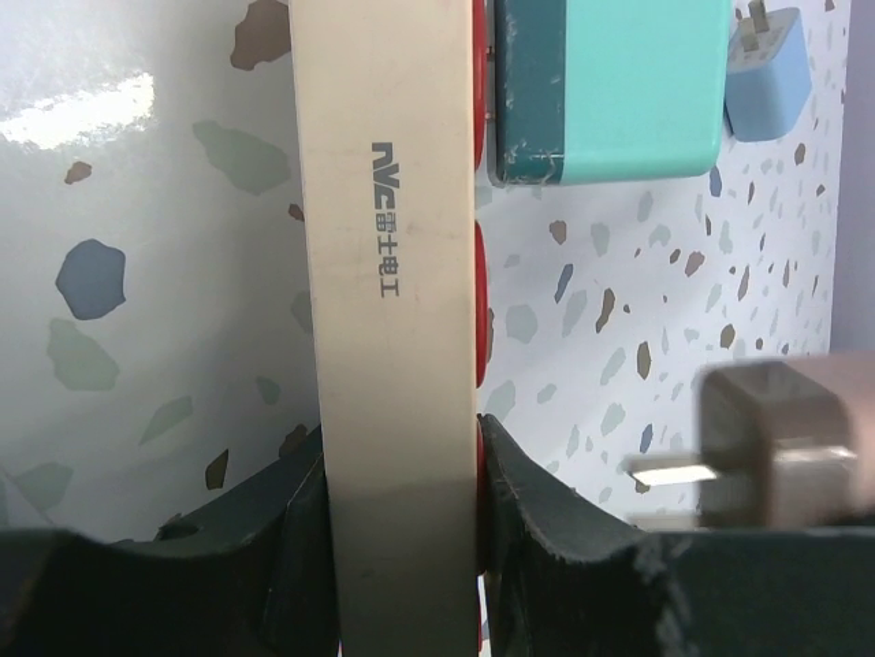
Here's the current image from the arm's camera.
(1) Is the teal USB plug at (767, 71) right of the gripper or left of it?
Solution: right
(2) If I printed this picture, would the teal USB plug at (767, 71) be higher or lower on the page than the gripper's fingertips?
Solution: higher
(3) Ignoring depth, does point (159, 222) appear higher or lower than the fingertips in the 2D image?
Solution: higher
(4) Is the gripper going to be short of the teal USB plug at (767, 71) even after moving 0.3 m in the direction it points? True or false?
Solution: false
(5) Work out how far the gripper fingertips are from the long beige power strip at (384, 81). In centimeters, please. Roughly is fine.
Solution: 9
